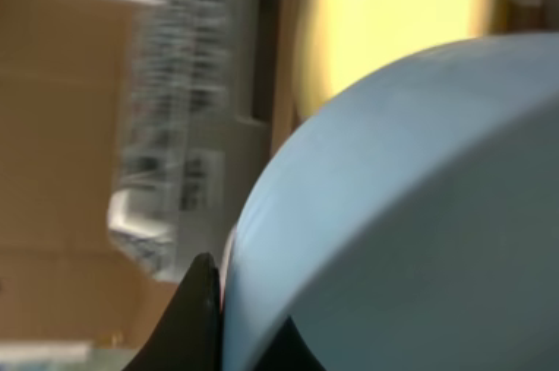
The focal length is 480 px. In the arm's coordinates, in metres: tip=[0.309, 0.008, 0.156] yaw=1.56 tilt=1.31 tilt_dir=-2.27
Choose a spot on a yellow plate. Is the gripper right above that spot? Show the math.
Yellow plate: at (395, 3)
Going straight down, the gripper lands at: (342, 288)
Error right in the picture ≈ -0.147 m (measured in the arm's xy plane; from this camera angle, the point appears right of the landing spot)
Error up in the picture ≈ 0.163 m
Picture right, in the arm's axes = (cos(yaw), sin(yaw)) = (cos(1.56), sin(1.56)) = (0.011, 1.000)
Picture up, in the arm's axes = (-sin(yaw), cos(yaw)) = (-1.000, 0.011)
Move = error right × picture right + error up × picture up = -0.147 × (0.011, 1.000) + 0.163 × (-1.000, 0.011) = (-0.165, -0.145) m
New position = tip + move = (0.309, 0.008) + (-0.165, -0.145) = (0.144, -0.137) m
Length of the move = √((-0.165)² + (-0.145)²) = 0.220 m
Lined up (within 0.02 m)? 0.220 ≥ 0.02, so no
